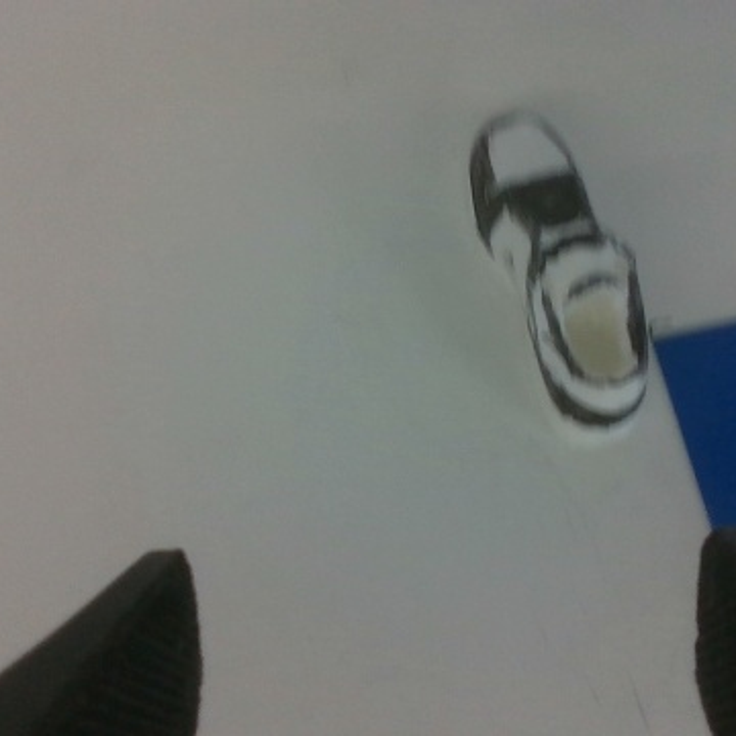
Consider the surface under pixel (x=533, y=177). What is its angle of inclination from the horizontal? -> 24 deg.
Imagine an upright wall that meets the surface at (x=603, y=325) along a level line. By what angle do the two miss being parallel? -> 62 deg.
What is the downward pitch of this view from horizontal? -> 70 deg.
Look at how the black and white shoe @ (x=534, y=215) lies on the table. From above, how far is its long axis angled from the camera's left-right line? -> 75 deg.
